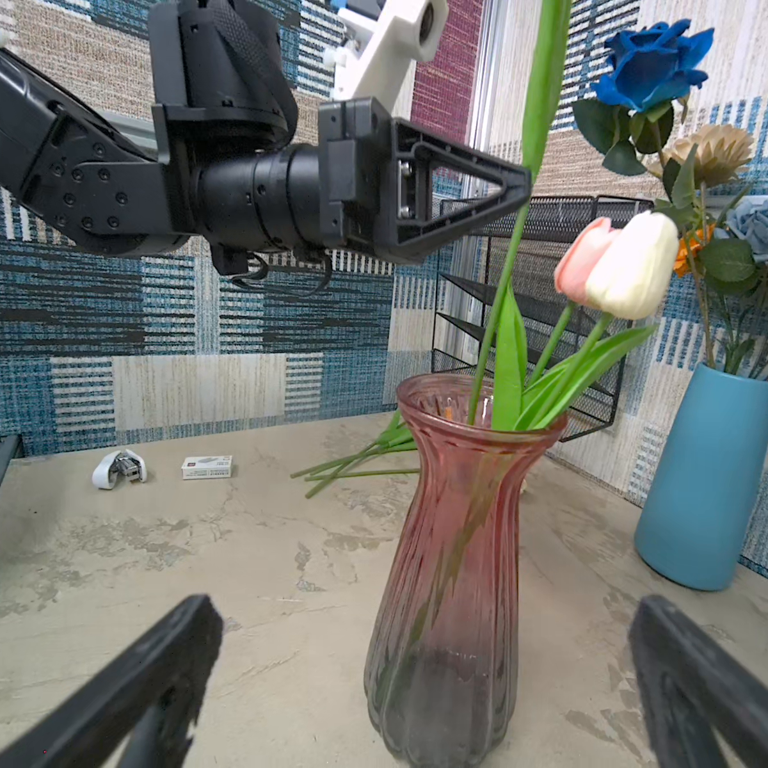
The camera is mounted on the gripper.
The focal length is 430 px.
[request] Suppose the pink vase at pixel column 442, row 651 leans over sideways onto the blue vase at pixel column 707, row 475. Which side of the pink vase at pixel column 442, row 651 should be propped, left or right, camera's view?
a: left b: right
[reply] b: right
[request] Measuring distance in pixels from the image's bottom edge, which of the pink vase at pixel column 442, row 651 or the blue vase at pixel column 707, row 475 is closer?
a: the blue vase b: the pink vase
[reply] b: the pink vase
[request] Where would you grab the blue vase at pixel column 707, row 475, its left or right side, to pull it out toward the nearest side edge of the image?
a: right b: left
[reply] a: right
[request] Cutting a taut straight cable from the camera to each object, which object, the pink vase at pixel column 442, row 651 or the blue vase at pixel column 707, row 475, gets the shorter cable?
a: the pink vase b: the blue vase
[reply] a: the pink vase
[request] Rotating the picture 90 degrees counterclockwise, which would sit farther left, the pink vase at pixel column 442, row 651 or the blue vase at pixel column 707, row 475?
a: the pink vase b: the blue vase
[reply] b: the blue vase
